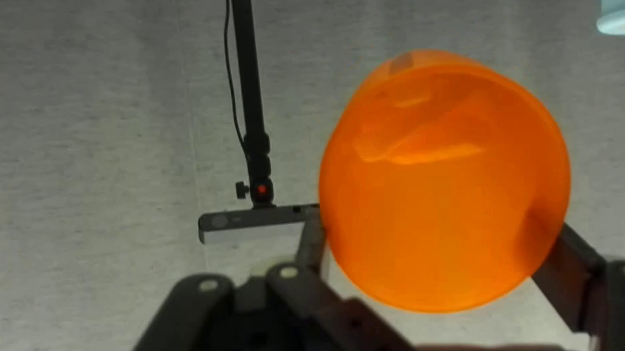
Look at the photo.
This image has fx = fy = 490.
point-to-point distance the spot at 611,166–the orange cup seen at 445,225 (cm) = 113.0
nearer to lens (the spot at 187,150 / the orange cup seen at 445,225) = orange cup seen at 445,225
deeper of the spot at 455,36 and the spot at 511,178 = spot at 455,36
